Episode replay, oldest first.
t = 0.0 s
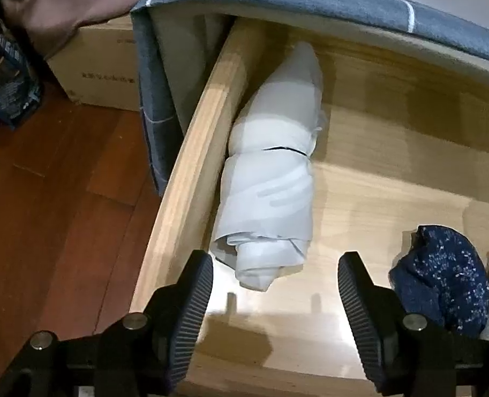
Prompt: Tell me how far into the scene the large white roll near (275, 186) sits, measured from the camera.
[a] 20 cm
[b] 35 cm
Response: a

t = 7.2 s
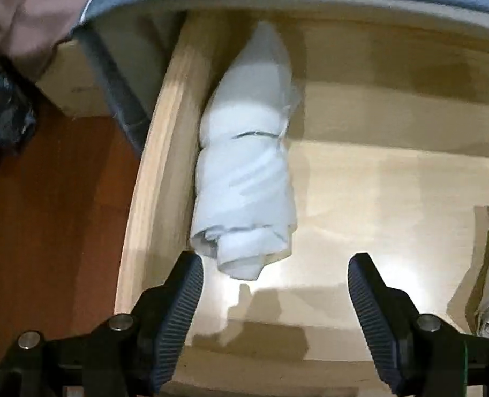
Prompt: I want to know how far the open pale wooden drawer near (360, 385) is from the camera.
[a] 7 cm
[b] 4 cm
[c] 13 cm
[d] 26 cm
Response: c

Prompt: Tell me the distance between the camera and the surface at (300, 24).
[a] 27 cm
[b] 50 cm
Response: a

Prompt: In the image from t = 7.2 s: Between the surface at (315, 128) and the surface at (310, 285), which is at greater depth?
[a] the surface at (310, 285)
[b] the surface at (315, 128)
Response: b

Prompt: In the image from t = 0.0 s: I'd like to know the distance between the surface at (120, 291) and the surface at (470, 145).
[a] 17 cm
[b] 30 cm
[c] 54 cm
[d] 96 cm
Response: c

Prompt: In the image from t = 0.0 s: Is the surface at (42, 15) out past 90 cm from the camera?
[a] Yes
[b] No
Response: b

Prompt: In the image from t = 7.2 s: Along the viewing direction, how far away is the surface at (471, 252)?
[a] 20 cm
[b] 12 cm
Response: a

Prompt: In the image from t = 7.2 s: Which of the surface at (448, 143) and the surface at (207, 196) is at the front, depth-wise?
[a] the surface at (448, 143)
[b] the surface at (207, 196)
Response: b

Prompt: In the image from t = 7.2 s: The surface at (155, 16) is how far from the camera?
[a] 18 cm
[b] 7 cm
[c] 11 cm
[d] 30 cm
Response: a

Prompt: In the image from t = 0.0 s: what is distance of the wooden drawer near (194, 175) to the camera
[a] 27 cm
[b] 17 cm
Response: b

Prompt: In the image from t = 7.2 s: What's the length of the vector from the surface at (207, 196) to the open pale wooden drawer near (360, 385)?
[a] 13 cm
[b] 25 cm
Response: a

